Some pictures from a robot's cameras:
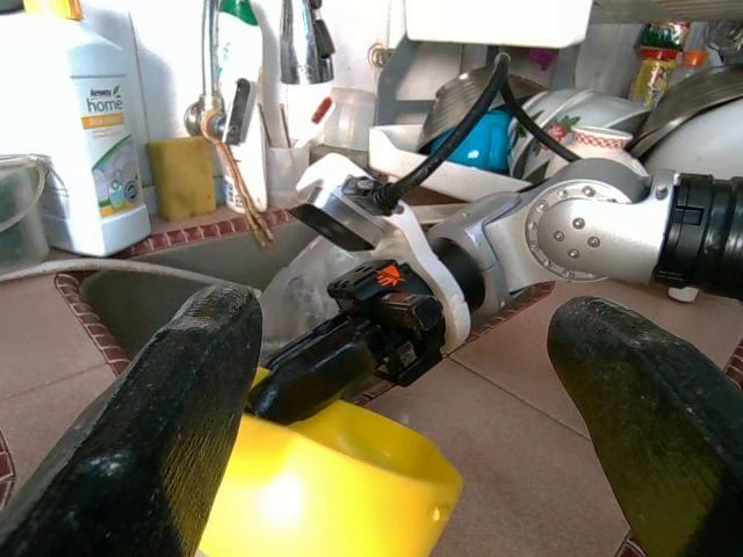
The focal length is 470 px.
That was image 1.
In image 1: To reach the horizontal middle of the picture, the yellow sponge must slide right.
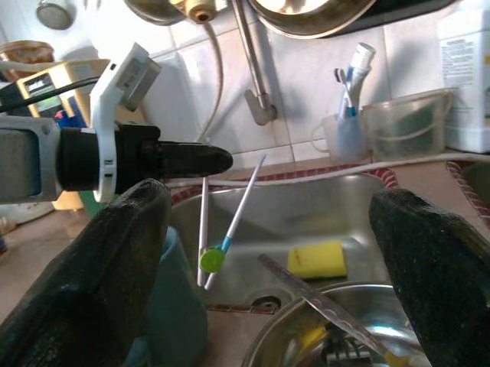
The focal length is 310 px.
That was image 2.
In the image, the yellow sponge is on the right.
